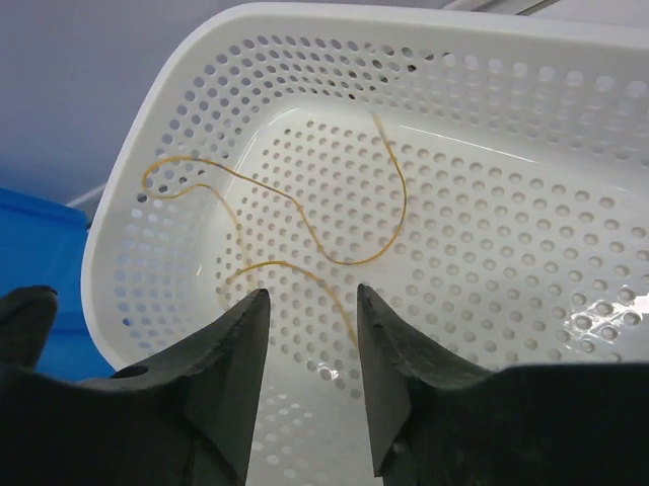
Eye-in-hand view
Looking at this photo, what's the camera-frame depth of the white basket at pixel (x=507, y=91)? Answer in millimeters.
203 mm.
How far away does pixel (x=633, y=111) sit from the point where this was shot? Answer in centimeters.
Roughly 17.3 cm.
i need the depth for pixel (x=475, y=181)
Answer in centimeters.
It's about 24.5 cm away.
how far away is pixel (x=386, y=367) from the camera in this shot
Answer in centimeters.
About 7.9 cm.
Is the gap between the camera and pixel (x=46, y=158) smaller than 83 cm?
yes
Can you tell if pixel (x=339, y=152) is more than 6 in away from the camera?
yes
